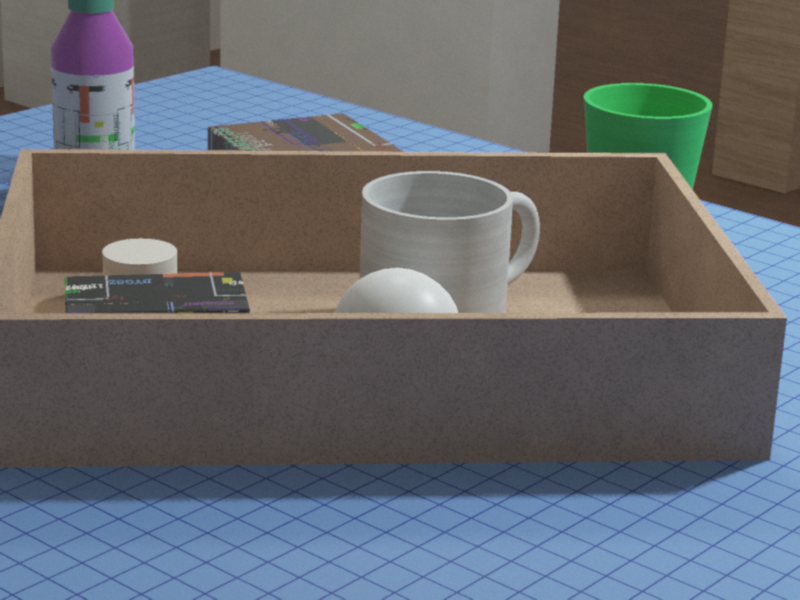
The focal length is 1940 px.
**Question:** Work out whether the surface at (621, 563) or the bottle seen at (92, 80) is the more distant one. Answer in a sentence.
**Answer:** The bottle seen at (92, 80) is further.

**Question:** How far does the surface at (300, 247) lie from the point of view of this shot? Tell me briefly.
**Answer:** 115.2 cm.

**Question:** Let me know the depth of the mug seen at (448, 243). Tell me briefly.
**Answer:** 101.5 cm, roughly.

**Question:** How far off is the surface at (153, 195) from whoever took this picture? Answer in a sentence.
**Answer:** Its depth is about 113.1 cm.

